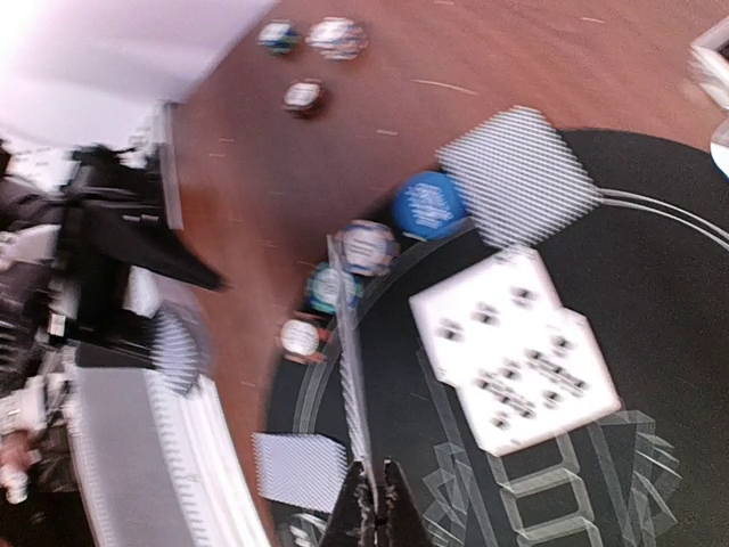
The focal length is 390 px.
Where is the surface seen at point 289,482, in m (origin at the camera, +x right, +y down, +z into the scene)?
(-0.068, 0.180, 0.289)

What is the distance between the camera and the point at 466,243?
25.4 centimetres

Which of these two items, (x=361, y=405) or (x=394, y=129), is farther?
(x=394, y=129)

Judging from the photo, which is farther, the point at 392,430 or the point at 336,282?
the point at 336,282

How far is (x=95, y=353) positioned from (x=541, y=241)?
10.93 inches

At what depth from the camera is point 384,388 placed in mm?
265

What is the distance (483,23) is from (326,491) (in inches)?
16.21

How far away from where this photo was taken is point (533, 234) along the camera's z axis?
0.231m

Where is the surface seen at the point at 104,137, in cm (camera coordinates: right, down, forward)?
(-51.7, -25.8, 59.8)

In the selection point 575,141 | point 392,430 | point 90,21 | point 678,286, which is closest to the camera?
point 678,286

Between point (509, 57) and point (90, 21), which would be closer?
point (509, 57)

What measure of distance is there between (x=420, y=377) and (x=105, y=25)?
669 mm

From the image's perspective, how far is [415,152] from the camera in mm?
291

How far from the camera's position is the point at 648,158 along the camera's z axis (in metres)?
0.196

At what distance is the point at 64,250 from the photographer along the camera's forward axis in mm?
166

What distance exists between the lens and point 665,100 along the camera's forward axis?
0.194 m

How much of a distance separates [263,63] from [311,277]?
1.018ft

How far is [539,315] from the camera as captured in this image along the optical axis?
21.9 cm

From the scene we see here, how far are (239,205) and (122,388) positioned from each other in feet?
1.125

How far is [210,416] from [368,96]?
0.353 m

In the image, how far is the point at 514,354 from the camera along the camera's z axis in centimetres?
22.2

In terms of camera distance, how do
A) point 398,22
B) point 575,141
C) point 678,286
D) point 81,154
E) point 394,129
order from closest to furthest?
point 678,286, point 575,141, point 394,129, point 398,22, point 81,154

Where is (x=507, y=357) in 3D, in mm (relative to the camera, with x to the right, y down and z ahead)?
(85, 54, 224)
